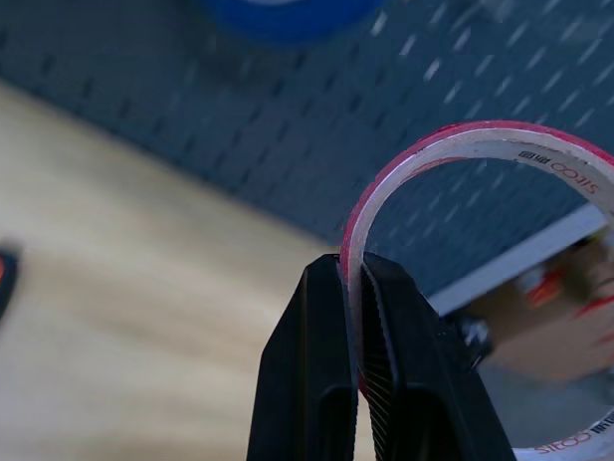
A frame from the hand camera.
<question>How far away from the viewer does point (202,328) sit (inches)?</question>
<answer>Approximately 9.7 in.</answer>
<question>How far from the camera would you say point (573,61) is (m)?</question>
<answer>Estimated at 0.264 m.</answer>
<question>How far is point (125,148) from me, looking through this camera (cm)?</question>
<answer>Maybe 28.7 cm.</answer>
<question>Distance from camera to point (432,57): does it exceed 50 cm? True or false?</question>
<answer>false</answer>
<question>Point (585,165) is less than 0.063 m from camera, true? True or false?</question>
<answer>false</answer>
